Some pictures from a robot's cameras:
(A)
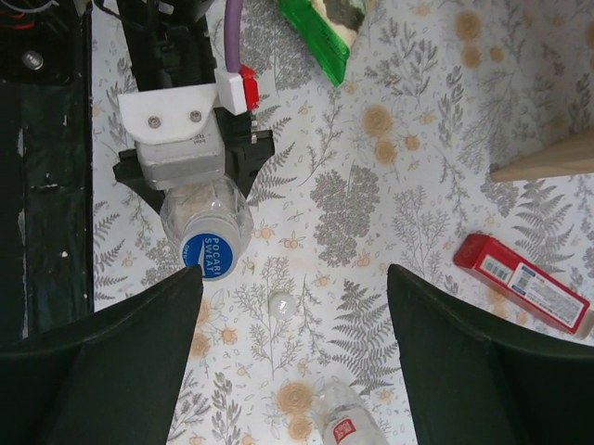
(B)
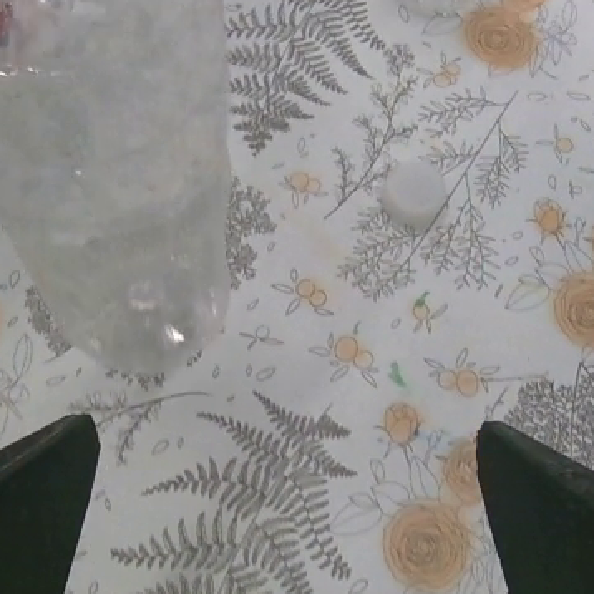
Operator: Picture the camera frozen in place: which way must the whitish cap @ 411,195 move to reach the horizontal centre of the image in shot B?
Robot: Left.
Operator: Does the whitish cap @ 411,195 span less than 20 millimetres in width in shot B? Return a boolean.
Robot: False
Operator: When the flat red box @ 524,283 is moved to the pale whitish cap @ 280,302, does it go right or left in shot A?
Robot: Left.
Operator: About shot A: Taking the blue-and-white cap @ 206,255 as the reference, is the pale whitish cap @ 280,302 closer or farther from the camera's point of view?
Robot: Farther.
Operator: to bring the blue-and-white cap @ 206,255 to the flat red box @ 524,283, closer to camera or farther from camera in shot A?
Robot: Farther.
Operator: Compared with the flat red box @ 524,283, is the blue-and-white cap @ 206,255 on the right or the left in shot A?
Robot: Left.
